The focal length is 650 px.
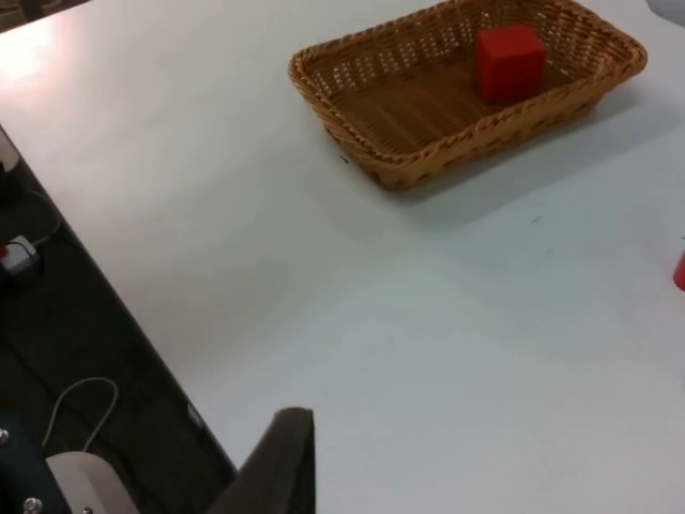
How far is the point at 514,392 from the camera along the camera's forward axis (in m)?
0.438

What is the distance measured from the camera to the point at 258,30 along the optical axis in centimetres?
77.7

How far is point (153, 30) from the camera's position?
79.1 centimetres

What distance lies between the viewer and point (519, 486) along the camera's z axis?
0.396 m

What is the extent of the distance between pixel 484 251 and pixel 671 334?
5.75 inches

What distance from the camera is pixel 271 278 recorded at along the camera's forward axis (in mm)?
518

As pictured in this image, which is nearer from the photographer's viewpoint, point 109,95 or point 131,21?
point 109,95

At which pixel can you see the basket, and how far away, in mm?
[332, 111], 556 mm

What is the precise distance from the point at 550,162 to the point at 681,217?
0.385ft

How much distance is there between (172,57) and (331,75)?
226 mm

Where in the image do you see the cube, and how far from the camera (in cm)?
[510,63], 59.3 cm

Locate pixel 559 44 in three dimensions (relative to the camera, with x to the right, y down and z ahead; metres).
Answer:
(0.219, -0.233, 0.662)

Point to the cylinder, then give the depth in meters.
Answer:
[679,270], 0.484 meters

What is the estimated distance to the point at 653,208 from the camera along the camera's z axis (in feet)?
1.789

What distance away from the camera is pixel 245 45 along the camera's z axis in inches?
29.79

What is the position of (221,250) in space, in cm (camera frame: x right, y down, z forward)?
(-10.0, -2.1, 54.3)

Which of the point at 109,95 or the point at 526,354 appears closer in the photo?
the point at 526,354

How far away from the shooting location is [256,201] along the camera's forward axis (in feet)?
1.899

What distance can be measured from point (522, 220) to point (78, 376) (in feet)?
3.663

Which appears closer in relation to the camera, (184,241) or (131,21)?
(184,241)
